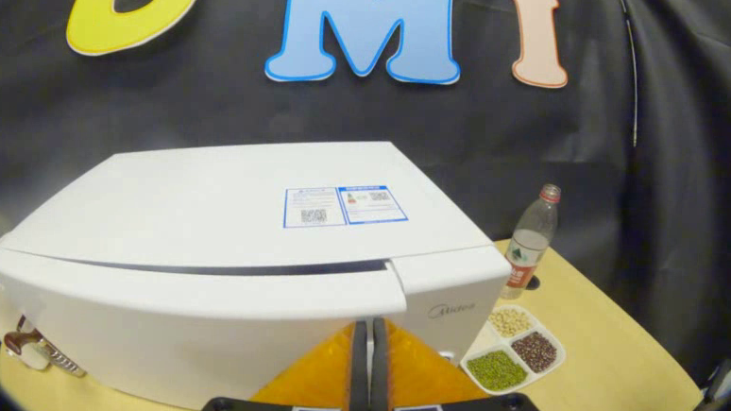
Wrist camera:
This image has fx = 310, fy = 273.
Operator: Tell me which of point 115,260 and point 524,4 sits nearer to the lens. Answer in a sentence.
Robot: The nearer to the camera, of point 115,260 and point 524,4, is point 115,260.
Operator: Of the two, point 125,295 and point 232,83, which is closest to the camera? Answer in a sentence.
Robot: Of point 125,295 and point 232,83, the lower depth value goes to point 125,295.
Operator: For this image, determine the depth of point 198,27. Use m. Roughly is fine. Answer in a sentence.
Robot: The distance from the camera to point 198,27 is 0.36 m.
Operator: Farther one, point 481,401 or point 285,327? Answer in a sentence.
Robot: In terms of distance to the camera, between point 481,401 and point 285,327 the larger belongs to point 285,327.
